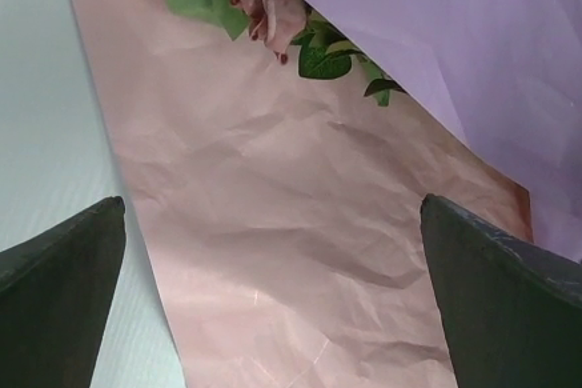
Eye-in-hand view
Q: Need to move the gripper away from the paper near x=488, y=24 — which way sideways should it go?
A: left
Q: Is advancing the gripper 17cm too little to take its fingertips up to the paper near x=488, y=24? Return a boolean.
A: False
